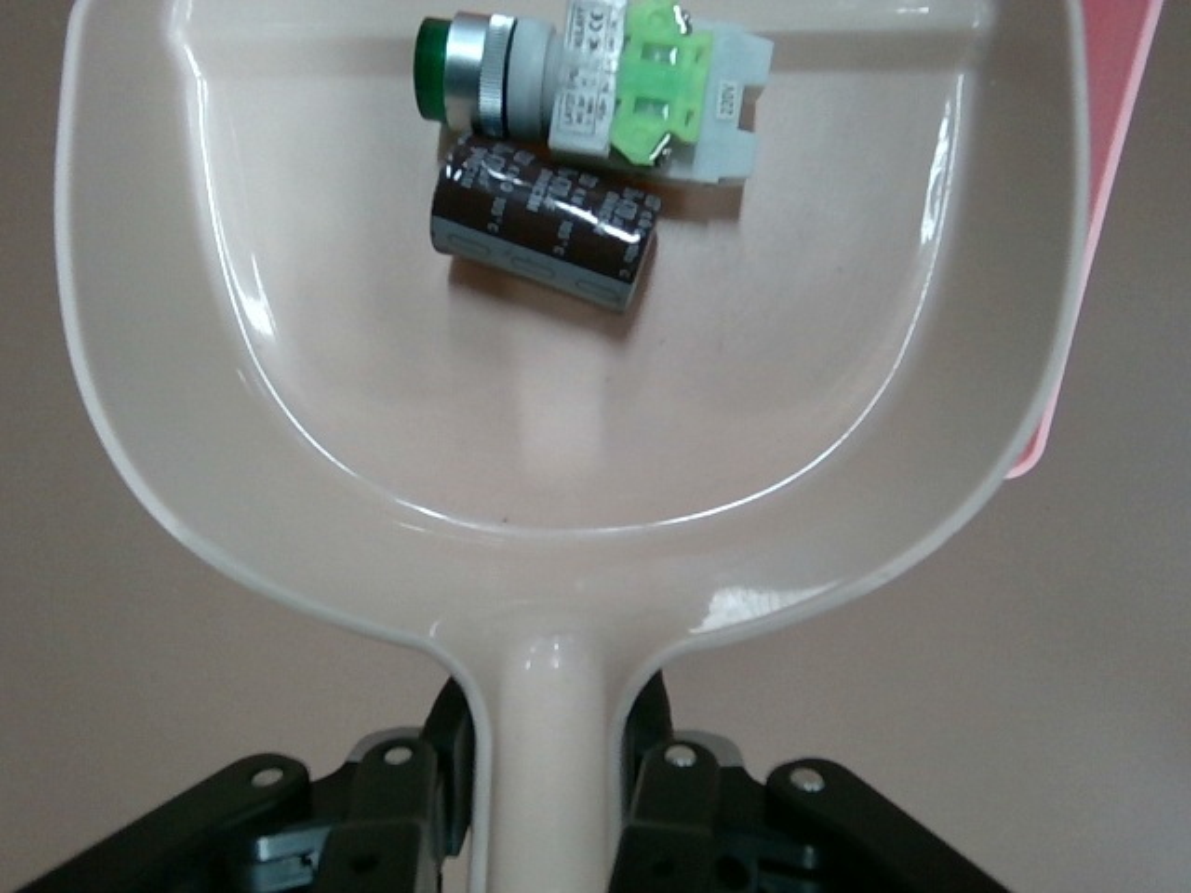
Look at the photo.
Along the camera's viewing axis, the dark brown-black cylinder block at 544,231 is 18.4 centimeters out.
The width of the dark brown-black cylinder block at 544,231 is 3.0 centimeters.
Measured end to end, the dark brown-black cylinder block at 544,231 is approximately 5.7 centimeters.
